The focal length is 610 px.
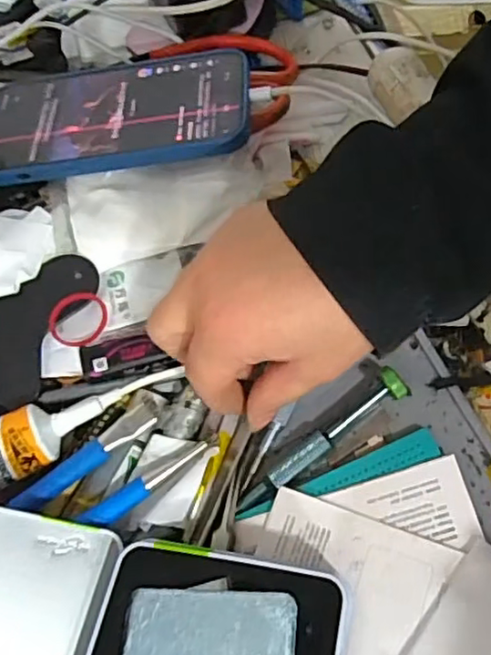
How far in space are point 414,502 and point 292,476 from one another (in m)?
0.06

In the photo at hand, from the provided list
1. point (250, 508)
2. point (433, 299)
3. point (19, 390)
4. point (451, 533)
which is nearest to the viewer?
point (433, 299)

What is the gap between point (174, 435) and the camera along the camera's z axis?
31.6cm

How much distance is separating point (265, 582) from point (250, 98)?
258 millimetres

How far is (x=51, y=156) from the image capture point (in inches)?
14.37

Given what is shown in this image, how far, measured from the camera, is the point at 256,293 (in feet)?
0.77

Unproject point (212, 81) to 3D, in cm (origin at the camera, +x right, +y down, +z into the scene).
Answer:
(-1.7, -14.9, 36.6)

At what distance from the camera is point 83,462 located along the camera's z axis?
31.0 centimetres

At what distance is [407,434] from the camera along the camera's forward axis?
0.30 m

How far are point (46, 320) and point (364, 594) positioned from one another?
21.8cm

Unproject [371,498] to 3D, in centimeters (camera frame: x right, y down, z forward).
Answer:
(6.2, 8.1, 28.8)

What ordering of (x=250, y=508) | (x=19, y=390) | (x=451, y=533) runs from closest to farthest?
(x=451, y=533) < (x=250, y=508) < (x=19, y=390)

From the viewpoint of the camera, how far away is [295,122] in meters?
0.40

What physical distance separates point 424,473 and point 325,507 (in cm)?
5.0

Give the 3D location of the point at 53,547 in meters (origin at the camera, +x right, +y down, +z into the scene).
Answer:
(-0.080, 0.095, 0.286)

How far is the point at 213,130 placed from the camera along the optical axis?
1.133 feet

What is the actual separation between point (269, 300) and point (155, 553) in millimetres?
124

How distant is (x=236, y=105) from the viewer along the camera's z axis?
13.78 inches

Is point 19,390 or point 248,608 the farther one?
point 19,390

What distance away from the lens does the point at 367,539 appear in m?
0.28

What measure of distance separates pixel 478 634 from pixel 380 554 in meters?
0.05

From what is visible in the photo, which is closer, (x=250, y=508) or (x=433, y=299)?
(x=433, y=299)

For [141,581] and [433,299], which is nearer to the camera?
[433,299]
